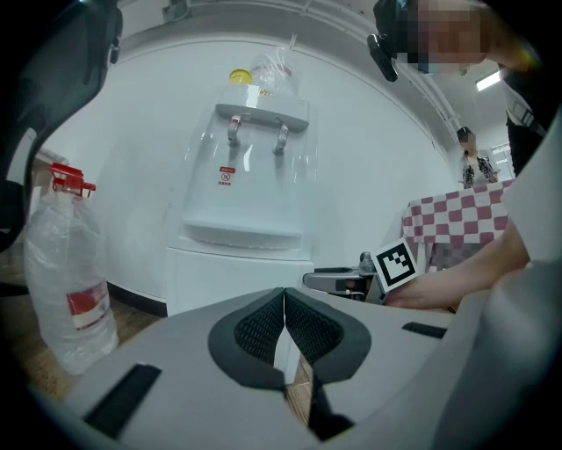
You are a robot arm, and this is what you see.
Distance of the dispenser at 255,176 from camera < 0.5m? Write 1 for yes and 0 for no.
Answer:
1
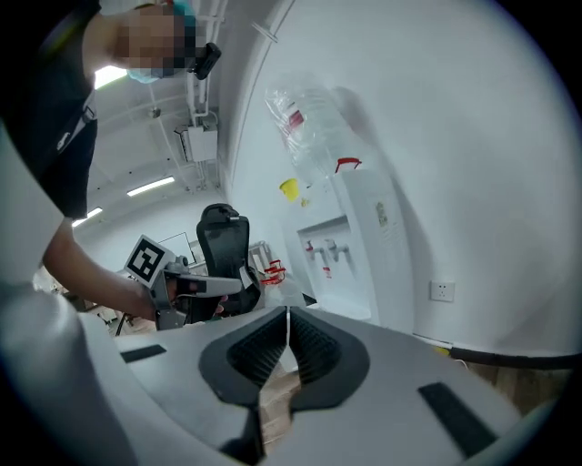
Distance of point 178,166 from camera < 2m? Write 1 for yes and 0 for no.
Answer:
0
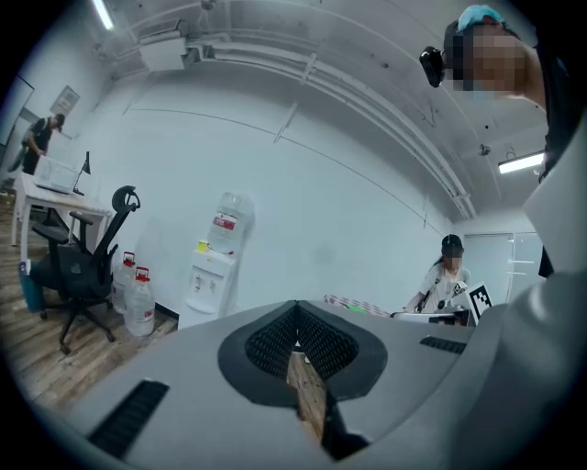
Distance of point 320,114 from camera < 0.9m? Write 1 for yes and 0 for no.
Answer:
0
